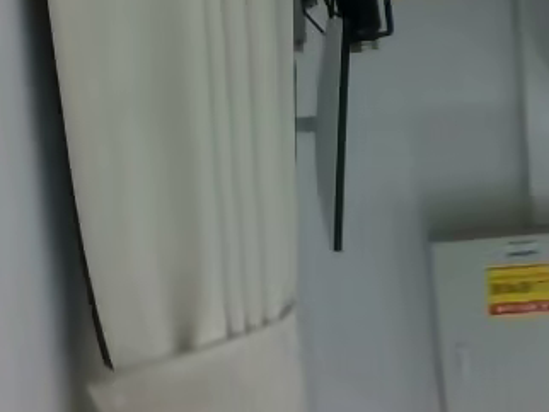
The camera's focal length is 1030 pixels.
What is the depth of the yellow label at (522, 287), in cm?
349.8
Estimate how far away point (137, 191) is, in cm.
77.1
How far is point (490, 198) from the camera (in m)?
3.565
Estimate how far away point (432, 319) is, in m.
3.596
